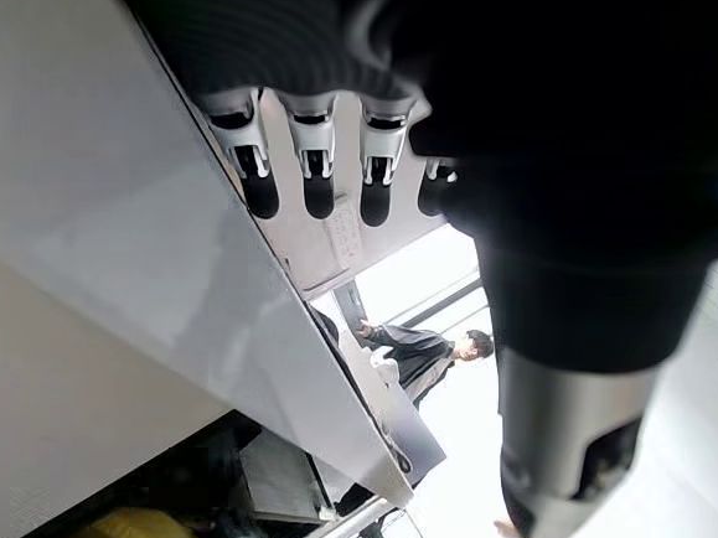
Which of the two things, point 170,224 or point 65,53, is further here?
point 170,224

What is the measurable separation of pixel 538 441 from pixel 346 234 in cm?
89.5

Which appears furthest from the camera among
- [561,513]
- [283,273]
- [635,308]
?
[283,273]

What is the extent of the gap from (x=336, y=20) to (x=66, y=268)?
92 mm

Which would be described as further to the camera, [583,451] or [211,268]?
[211,268]

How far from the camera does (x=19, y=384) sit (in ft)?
0.577

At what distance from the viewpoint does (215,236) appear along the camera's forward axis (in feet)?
0.360

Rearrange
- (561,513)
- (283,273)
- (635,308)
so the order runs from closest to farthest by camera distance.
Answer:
(635,308) → (561,513) → (283,273)

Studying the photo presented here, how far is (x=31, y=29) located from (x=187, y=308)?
3.01 inches

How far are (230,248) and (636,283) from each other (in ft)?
0.321

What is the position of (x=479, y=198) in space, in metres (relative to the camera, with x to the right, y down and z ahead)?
(0.019, -0.011, 0.061)

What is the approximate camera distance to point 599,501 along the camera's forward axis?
9.0 centimetres

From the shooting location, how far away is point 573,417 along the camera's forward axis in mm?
81

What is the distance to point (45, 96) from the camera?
0.261 feet

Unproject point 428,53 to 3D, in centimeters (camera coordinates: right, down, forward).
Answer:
(1.0, -2.9, 5.5)

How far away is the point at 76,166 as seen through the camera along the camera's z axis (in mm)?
91

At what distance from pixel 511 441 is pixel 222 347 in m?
0.098

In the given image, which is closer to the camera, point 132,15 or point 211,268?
point 132,15

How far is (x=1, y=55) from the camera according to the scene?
7.2 cm

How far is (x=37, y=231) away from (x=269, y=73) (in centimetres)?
6.8

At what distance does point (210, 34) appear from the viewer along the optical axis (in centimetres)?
8.1

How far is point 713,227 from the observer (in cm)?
6.0

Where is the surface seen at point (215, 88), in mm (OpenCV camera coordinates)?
(-32, -40, 90)
